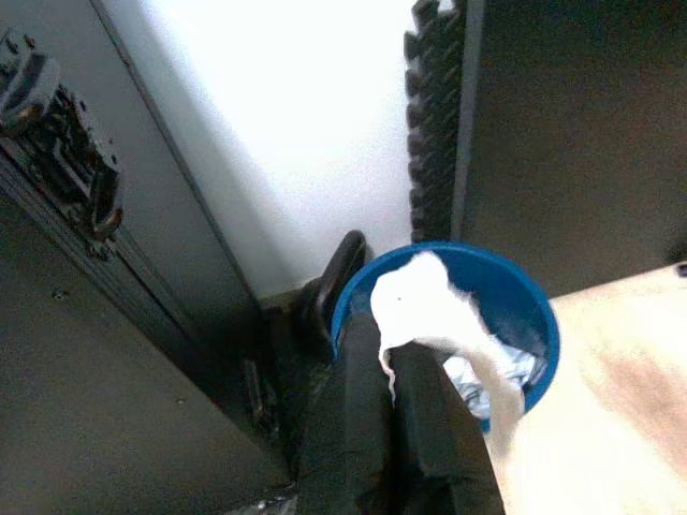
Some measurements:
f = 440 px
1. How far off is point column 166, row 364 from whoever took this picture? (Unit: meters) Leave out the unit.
0.343
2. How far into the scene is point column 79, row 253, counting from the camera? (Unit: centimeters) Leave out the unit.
26.5
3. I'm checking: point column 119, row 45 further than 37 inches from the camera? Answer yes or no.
no
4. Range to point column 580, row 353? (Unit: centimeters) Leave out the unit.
81.7
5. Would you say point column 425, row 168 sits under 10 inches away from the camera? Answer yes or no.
no
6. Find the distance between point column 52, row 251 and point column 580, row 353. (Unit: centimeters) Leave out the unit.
85.0
